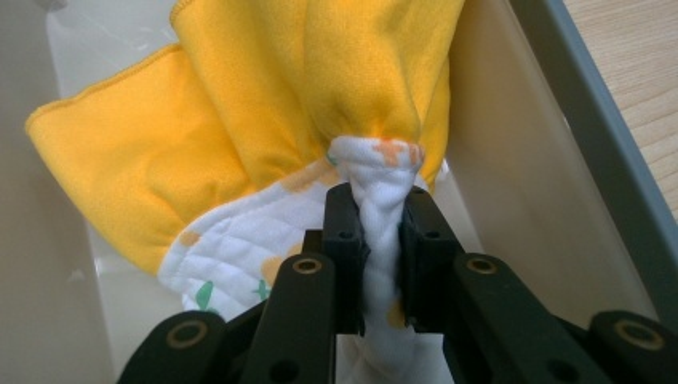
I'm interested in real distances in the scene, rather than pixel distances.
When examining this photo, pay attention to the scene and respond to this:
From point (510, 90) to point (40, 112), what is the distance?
6.82 inches

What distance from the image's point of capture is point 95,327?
0.483 feet

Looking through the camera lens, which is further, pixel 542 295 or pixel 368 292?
pixel 542 295

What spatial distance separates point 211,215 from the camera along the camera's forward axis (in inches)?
4.90

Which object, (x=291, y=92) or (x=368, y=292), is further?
(x=291, y=92)

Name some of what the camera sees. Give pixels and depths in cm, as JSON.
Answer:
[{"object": "white printed cloth", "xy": [232, 258], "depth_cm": 10.9}, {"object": "yellow cloth", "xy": [242, 104], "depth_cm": 12.0}]

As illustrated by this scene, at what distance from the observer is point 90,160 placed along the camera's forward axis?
5.15 inches

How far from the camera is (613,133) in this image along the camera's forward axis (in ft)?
0.286

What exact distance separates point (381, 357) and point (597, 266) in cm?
7.1

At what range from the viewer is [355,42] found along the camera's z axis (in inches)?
2.90

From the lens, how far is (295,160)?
10.3 centimetres

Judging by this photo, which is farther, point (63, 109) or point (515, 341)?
point (63, 109)

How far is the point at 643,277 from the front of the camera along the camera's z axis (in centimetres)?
8.9

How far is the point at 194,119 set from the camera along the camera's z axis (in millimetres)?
134

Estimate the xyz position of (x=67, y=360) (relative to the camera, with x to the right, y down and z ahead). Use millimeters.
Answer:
(-102, 63, 129)

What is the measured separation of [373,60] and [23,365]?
5.69 inches

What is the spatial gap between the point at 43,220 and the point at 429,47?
159 mm

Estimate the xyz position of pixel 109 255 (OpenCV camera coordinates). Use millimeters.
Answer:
(-107, 29, 161)
